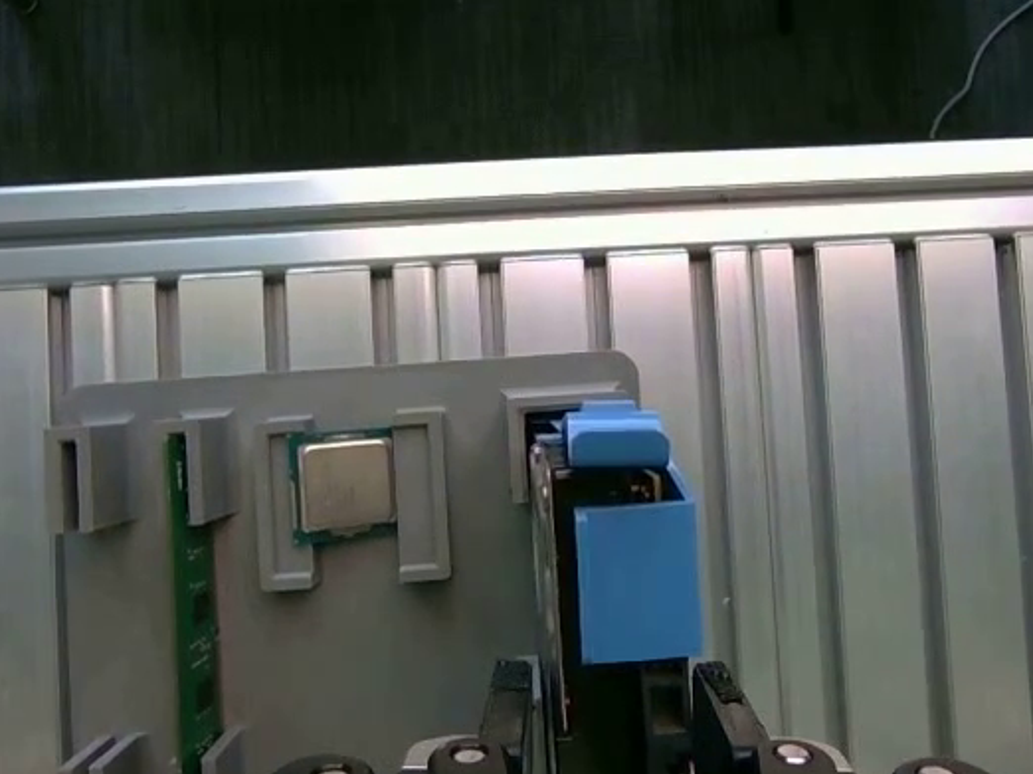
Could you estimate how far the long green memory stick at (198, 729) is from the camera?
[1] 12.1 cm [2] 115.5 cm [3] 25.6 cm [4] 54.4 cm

3

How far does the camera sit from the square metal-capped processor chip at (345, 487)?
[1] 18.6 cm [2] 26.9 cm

2

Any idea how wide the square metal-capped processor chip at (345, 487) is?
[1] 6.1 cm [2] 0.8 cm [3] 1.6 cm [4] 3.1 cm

4

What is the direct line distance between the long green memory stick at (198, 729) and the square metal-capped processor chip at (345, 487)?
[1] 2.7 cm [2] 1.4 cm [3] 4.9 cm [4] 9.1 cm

4

